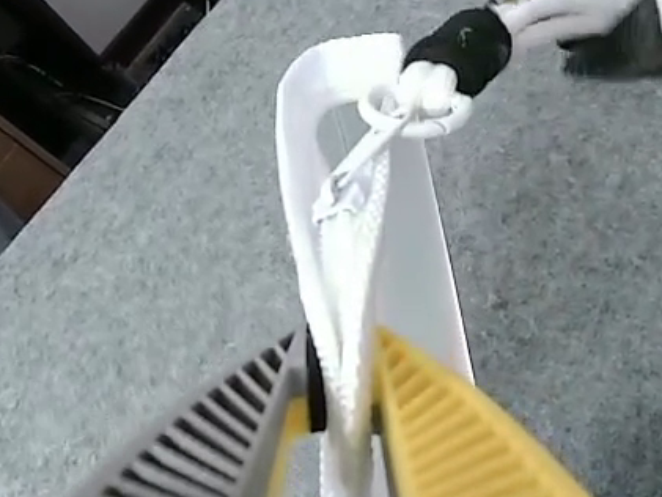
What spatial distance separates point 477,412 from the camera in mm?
112

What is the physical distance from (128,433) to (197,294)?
0.09 m

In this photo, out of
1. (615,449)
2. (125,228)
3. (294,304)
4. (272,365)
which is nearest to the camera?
(272,365)

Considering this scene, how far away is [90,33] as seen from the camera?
1841 mm

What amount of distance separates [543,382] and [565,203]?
0.329ft

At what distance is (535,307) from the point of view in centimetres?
36.2

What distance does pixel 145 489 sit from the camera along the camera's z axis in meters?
0.10

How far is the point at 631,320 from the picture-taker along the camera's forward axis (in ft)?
1.11

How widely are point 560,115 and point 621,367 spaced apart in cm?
15.4

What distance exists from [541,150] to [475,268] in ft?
0.27

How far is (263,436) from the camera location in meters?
0.11

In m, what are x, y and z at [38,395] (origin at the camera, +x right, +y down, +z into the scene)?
(-0.189, 0.095, 0.477)

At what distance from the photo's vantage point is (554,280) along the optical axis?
0.36m

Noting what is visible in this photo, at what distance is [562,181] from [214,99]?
0.916 feet

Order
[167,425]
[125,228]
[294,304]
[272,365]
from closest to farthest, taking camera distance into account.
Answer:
[167,425] → [272,365] → [294,304] → [125,228]

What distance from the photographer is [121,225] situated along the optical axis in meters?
0.52

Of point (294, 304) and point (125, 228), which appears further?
point (125, 228)

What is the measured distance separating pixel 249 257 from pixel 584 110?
0.22 meters

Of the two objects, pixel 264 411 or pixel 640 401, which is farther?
pixel 640 401

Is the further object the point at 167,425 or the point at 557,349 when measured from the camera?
the point at 557,349

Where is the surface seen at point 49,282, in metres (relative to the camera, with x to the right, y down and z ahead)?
(-0.202, 0.024, 0.526)

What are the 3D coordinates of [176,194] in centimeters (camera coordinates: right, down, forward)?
(-11.0, -3.9, 51.6)

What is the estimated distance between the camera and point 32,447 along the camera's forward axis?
1.504ft
